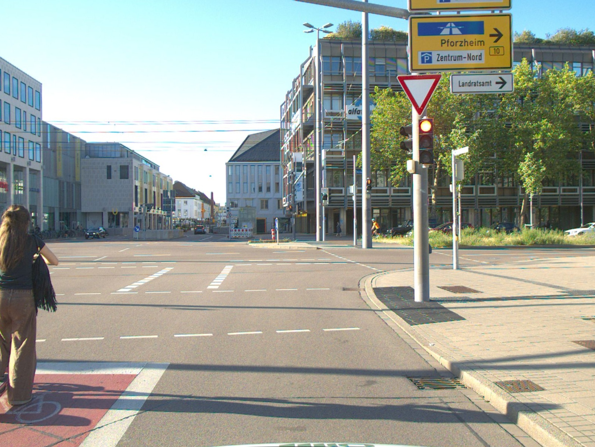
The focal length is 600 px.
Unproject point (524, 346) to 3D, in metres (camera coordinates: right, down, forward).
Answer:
(2.67, 1.38, 7.07)

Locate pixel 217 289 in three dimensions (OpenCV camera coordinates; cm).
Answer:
(-174, 138, 1310)

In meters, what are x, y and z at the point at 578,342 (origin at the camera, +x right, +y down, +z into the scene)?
(3.33, 1.35, 7.16)

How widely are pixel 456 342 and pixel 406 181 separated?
62083 mm

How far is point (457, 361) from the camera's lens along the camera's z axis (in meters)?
6.51

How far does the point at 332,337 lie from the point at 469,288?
248 inches

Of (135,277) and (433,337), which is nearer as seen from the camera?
(433,337)

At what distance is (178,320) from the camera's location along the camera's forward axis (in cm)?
919

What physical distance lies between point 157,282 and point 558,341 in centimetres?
1001

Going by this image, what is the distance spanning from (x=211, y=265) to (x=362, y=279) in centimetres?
675

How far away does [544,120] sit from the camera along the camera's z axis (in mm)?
55242

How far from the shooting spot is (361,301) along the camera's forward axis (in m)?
11.5

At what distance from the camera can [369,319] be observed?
9.30 m

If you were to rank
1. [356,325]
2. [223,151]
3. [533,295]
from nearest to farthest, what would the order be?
[356,325], [533,295], [223,151]

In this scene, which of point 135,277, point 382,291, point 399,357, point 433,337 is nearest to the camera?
point 399,357

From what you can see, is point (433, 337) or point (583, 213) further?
point (583, 213)

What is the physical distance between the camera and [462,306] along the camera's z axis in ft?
34.1

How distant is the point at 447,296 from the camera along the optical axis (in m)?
11.7

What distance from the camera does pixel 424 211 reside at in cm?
7143

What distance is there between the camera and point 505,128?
60734 millimetres

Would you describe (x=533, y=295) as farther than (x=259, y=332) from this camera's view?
Yes

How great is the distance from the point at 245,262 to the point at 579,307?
1310cm

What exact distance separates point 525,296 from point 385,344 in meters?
4.95
